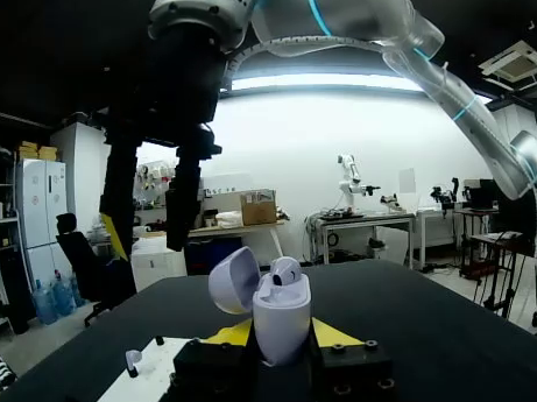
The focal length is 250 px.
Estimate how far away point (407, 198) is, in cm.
247.5
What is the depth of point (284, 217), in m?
2.875
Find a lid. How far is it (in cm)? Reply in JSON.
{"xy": [234, 277], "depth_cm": 10.4}
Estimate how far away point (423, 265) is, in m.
2.757
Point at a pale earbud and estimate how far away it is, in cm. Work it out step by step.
Pixel: (285, 272)
Edges: (270, 270), (301, 270)
Size in the image = 301 - 270 = 31 px
True size ≈ 1.4 cm
Distance = focal length * true size / size in the image = 250 * 1.4 / 31 = 11.3 cm
